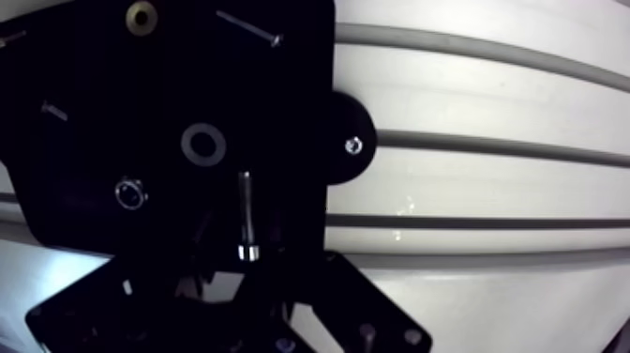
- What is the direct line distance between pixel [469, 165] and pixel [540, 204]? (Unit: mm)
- approx 62 millimeters
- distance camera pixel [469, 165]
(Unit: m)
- About 0.178 meters from the camera.
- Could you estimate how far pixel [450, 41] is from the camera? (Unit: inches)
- The camera is 5.9 inches from pixel [450, 41].
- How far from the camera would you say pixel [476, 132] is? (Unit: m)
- Looks like 0.169 meters.
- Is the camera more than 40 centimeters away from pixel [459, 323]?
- no
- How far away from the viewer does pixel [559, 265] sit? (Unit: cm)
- Close to 20.4 centimeters.
